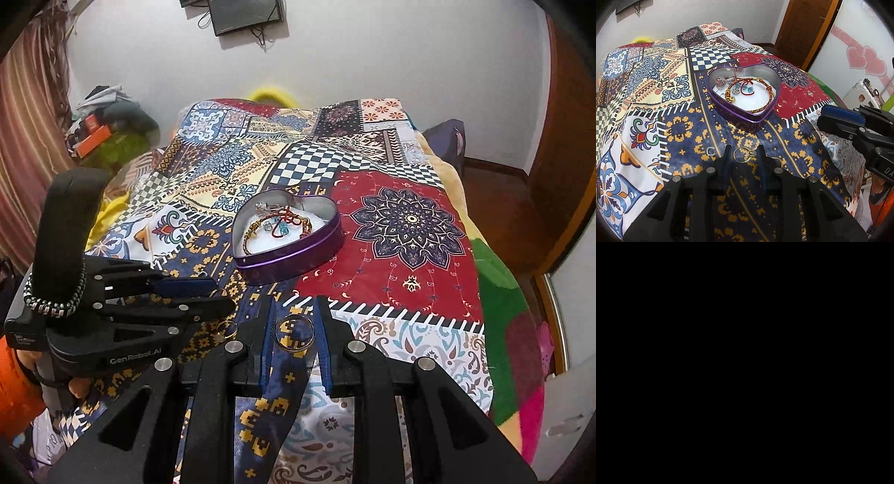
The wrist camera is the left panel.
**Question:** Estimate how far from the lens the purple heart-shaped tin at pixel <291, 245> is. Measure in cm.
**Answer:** 17.2

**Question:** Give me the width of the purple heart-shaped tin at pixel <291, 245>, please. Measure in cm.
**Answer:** 9.4

